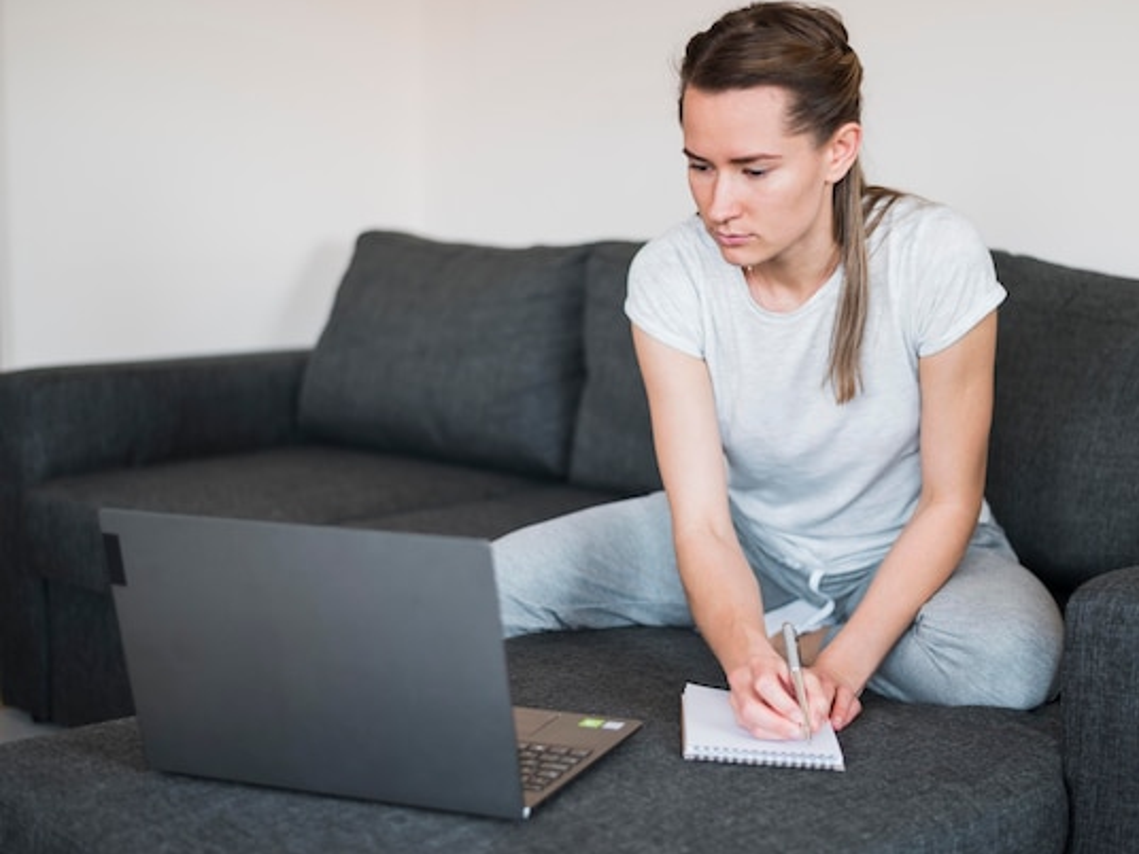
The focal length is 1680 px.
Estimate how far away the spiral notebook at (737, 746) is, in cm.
157.6
